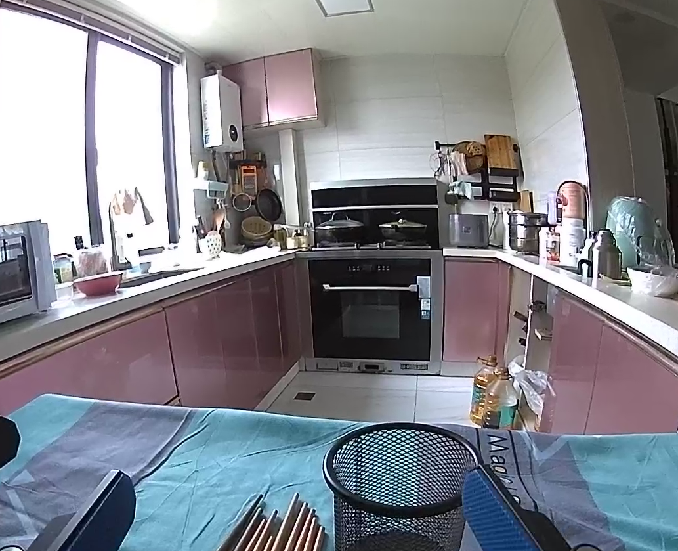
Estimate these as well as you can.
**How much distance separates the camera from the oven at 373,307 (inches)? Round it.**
98 inches

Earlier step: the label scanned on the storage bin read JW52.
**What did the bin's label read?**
The bin's label read JW52.

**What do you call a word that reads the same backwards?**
It is called a palindrome.

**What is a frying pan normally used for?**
It is used for frying food on a stove.

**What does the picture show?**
A kitchen with pink cabinets is seen from behind a cloth-covered table holding a black mesh holder and a bunch of thin sticks.

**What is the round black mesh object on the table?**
It is a mesh holder, like a pen cup.

